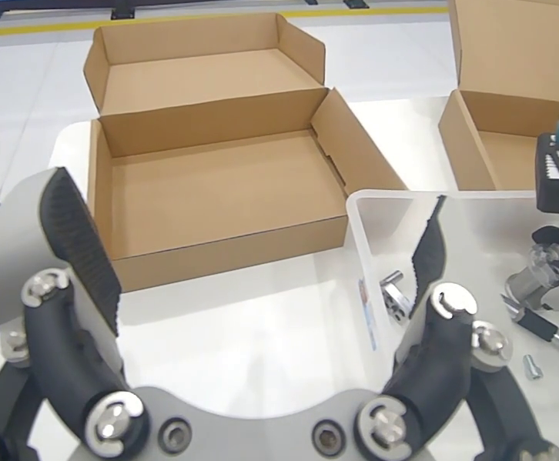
### The surface at column 335, row 379 is less than 20 inches from camera, true? True or false?
True

### Estimate the distance between the camera and the hub near column 540, row 273.
14.7 inches

### Looking at this photo, what's the depth of the surface at column 195, row 319?
14.5 inches

### Can you tell how far the surface at column 82, row 427 is from the camera?
2.6 inches

### Based on this photo, what's the distance between the surface at column 292, row 249 and the hub near column 540, row 273?
9.2 inches

